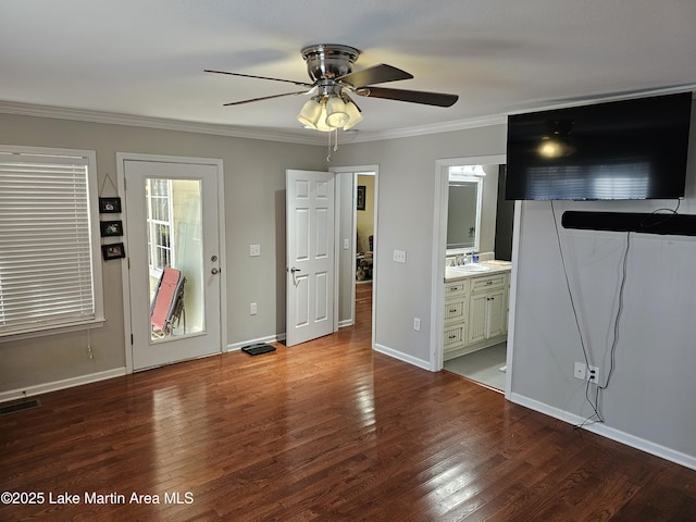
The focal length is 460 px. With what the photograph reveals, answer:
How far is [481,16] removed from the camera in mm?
1710

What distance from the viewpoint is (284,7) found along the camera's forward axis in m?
1.64

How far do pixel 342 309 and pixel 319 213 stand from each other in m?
1.39

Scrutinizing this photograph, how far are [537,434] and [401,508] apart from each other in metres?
1.35

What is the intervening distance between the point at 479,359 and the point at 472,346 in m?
0.22

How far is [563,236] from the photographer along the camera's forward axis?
3.44 metres

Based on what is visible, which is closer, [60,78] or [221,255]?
[60,78]

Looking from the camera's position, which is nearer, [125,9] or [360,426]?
[125,9]

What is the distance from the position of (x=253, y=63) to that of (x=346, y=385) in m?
2.79

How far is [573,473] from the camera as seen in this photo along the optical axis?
2854mm

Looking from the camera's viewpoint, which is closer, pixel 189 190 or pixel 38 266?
pixel 38 266

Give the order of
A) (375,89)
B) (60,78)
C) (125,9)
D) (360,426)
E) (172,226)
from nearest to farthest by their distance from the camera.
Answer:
(125,9), (375,89), (60,78), (360,426), (172,226)

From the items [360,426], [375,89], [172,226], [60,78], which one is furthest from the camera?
[172,226]

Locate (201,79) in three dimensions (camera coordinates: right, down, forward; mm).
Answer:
(-843, -1044, 2678)

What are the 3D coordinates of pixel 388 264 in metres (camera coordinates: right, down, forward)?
(0.43, 0.04, 4.86)

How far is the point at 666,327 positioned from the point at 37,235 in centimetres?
462

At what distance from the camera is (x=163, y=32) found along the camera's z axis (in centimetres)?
191

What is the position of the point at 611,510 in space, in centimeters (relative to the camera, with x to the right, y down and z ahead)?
(143, 136, 253)

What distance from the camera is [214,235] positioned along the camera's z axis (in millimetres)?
4664

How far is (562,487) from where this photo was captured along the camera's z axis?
271cm

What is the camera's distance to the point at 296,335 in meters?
5.18

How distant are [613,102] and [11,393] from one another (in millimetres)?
4868

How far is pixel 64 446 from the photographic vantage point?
10.0ft
